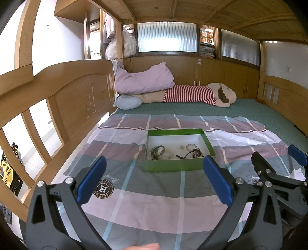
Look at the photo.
physical length of the grey-blue cushion @ (128, 101): 23.9cm
shallower of the dark watch @ (158, 149) and the green box @ (173, 166): the green box
